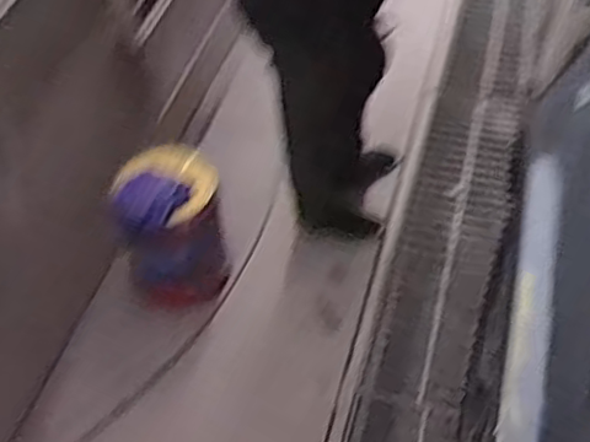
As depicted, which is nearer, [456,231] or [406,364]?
[406,364]

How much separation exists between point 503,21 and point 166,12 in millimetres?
1251

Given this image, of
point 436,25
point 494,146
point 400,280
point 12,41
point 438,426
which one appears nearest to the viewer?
point 12,41

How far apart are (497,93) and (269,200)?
2.833 ft

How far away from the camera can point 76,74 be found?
5.359ft

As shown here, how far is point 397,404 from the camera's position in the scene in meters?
1.78

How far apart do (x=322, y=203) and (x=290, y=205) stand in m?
0.09

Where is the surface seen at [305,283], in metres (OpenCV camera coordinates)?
(0.027, 0.160, 1.981)

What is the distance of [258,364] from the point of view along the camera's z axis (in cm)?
182.7

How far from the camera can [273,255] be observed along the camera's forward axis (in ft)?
6.57

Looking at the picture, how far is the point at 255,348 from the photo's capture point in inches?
73.15

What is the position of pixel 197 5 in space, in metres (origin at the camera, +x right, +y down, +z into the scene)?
(-0.256, -0.565, 2.005)

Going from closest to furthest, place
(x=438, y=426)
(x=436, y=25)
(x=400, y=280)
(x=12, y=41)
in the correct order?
(x=12, y=41) < (x=438, y=426) < (x=400, y=280) < (x=436, y=25)

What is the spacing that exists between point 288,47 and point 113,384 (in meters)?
0.86

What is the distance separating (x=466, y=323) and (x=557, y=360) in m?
1.02

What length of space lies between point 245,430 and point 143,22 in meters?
0.98

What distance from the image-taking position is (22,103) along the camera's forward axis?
60.76 inches

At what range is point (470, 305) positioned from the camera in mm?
1907

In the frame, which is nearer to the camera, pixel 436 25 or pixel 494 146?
pixel 494 146

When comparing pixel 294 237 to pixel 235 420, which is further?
pixel 294 237

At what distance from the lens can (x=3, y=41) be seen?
55.38 inches

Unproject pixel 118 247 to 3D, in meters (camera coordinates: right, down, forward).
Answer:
(-0.408, 0.061, 1.764)

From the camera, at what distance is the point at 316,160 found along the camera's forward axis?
1952 millimetres
